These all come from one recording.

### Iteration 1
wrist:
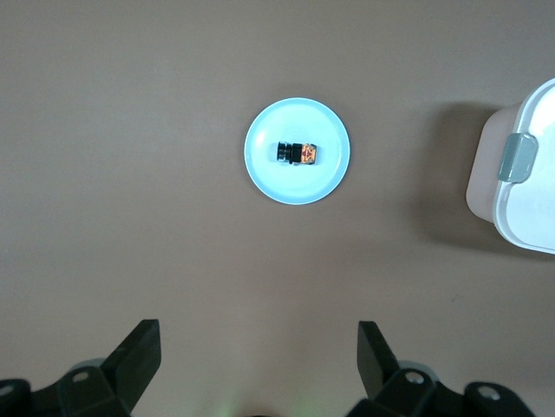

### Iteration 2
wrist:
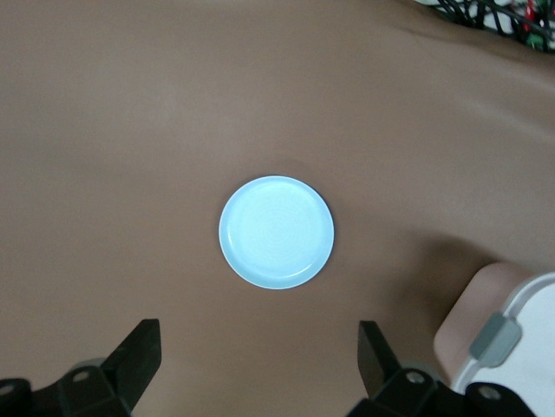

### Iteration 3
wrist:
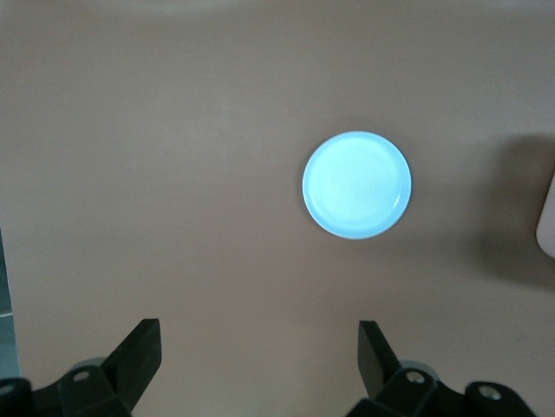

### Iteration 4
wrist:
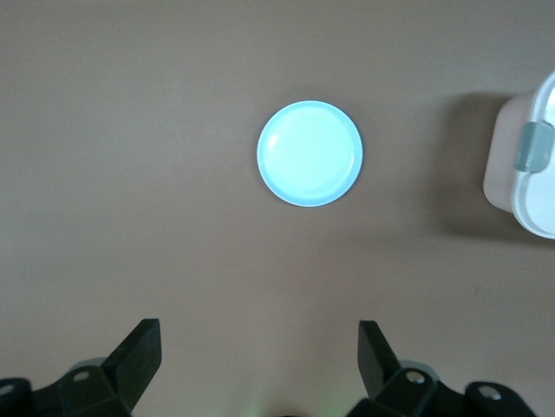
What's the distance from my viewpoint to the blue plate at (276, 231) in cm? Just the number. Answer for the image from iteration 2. 55.5
